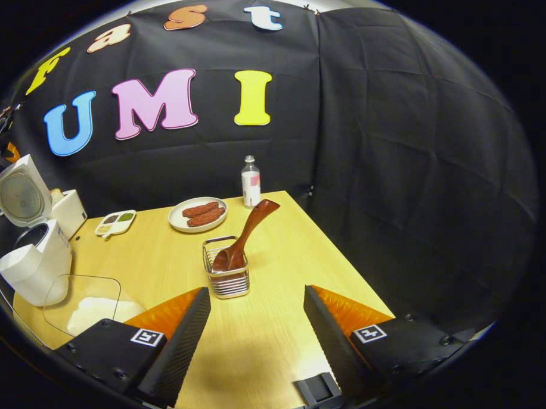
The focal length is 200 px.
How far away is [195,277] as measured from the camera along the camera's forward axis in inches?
14.38

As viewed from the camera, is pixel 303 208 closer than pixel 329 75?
No

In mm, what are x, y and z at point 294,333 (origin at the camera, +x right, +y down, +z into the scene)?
(43, 243, 250)

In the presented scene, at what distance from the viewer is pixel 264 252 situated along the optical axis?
45.8 cm

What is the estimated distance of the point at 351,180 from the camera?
2.859ft

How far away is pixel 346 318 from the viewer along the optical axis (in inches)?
3.39

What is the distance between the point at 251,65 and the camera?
0.63m

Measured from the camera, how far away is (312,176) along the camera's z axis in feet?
3.50

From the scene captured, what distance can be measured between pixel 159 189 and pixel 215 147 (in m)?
0.32

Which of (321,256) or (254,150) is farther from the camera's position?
(254,150)

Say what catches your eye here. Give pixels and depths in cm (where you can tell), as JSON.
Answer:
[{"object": "chopstick holder", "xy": [227, 277], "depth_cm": 29.9}, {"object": "rice cooker", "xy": [30, 250]}, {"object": "wooden spoon", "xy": [245, 235]}]

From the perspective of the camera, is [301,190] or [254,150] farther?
[301,190]

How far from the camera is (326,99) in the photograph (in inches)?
32.58

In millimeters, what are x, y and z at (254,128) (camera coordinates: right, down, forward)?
(-75, -385, 796)

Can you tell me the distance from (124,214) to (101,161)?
0.30m

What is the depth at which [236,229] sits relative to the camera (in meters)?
0.55

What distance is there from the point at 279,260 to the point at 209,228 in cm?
23.9

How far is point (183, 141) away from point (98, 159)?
0.41 meters
